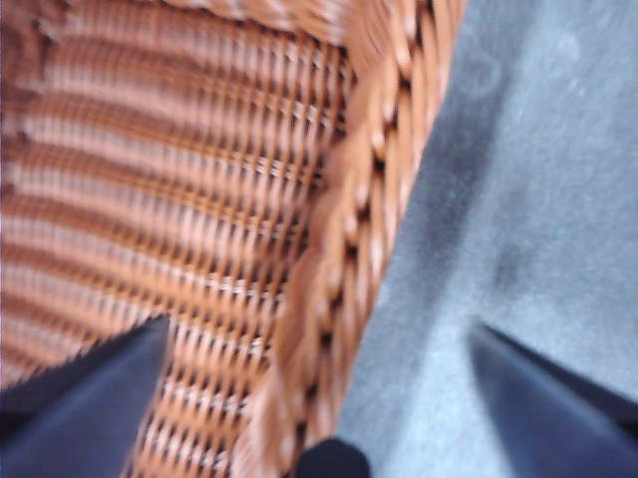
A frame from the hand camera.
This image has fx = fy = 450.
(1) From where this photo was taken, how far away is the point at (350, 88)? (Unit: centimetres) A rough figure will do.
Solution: 16 centimetres
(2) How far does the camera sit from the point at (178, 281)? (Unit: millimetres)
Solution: 180 millimetres
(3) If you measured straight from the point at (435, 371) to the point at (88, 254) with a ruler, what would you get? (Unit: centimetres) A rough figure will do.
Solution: 15 centimetres
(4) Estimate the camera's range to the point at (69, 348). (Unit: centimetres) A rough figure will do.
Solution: 19 centimetres
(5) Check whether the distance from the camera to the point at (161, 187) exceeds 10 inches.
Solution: nope
